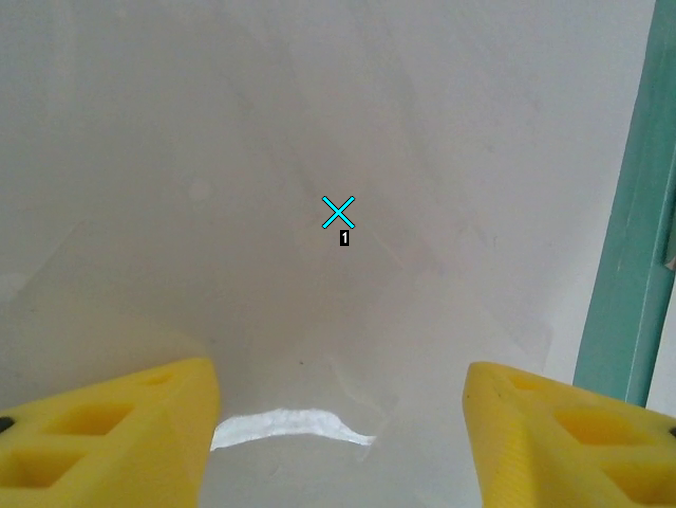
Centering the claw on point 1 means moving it 0.1cm to the left and 3.1cm up.
